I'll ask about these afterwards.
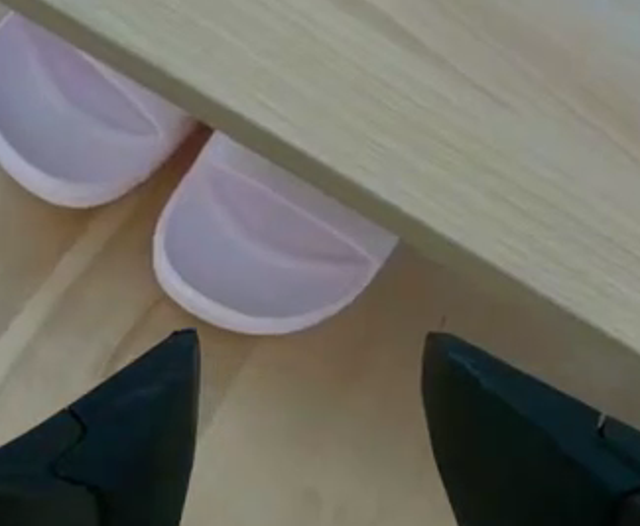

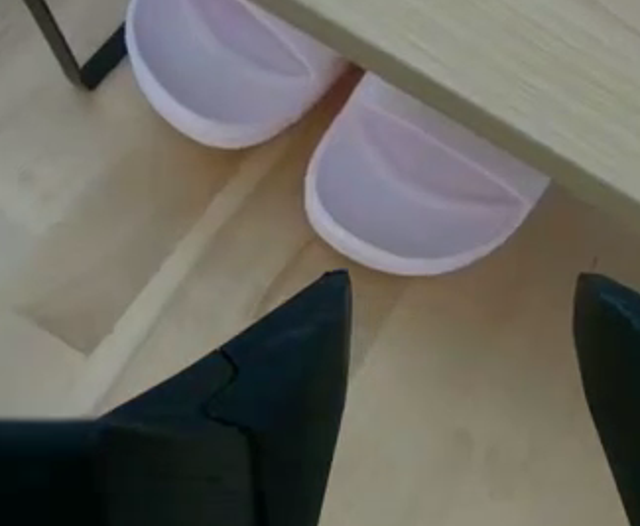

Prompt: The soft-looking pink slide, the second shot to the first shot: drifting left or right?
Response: Left

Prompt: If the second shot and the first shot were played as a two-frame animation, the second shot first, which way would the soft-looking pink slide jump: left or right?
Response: Left

